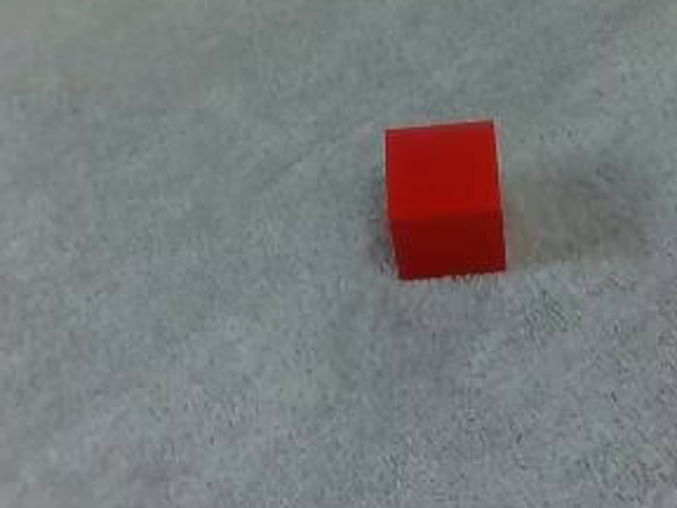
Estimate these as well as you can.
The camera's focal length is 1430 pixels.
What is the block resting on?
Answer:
The block is resting on a soft, fuzzy grey surface.
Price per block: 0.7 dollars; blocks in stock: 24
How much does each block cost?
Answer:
0.7 dollars
How much distance separates the camera from the red cube @ (447, 198)?
Answer:
46.4 centimeters
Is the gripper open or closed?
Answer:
No gripper is visible
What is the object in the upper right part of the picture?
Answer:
A red cube
